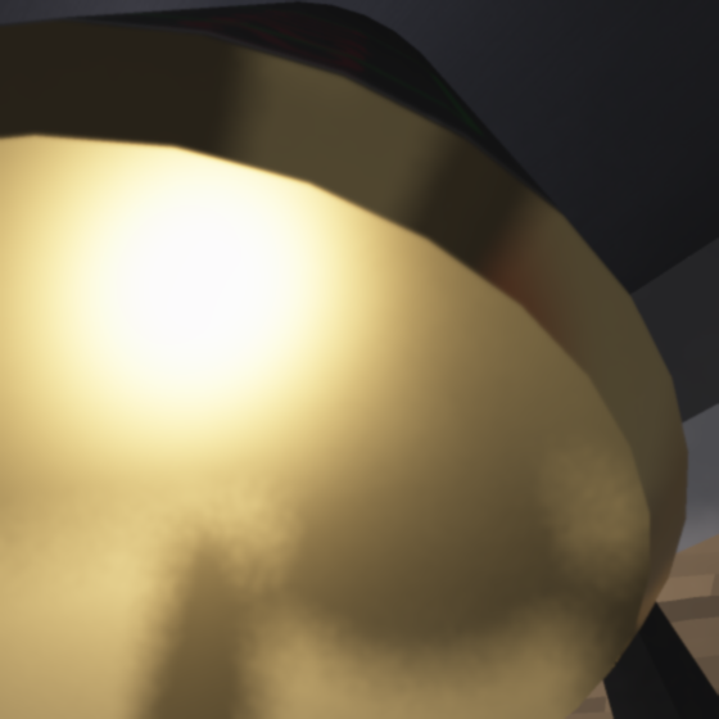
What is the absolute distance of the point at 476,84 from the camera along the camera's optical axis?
0.122m

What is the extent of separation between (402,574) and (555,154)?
11.7 cm

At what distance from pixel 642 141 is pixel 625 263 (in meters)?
0.029

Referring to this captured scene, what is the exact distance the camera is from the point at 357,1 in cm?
11.5

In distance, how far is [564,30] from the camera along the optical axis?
11.7cm

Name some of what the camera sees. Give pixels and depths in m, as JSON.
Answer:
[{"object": "can", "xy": [306, 388], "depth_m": 0.031}]

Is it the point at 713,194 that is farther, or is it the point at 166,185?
the point at 713,194

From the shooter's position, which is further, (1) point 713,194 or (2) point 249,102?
(1) point 713,194

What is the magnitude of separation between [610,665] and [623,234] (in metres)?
0.118

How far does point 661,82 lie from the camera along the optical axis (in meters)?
0.122

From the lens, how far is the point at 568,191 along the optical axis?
134mm

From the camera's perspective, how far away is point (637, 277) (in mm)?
145

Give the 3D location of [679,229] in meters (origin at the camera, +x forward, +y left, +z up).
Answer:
(0.138, -0.077, 0.031)

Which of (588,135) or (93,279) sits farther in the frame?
(588,135)

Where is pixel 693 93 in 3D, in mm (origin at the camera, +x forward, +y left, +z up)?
(123, -71, 56)

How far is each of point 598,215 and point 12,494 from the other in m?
0.135

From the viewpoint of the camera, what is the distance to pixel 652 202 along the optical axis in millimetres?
135

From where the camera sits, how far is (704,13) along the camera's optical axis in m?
0.115
